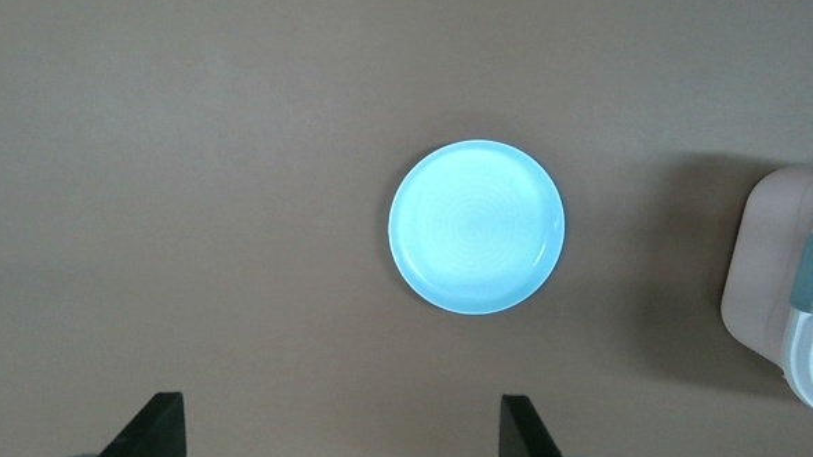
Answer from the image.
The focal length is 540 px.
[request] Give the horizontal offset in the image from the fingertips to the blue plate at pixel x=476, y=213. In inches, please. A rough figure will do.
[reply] Right 5 in
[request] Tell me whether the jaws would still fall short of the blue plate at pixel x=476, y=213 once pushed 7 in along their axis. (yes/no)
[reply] Yes
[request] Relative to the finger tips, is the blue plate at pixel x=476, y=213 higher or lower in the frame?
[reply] Higher
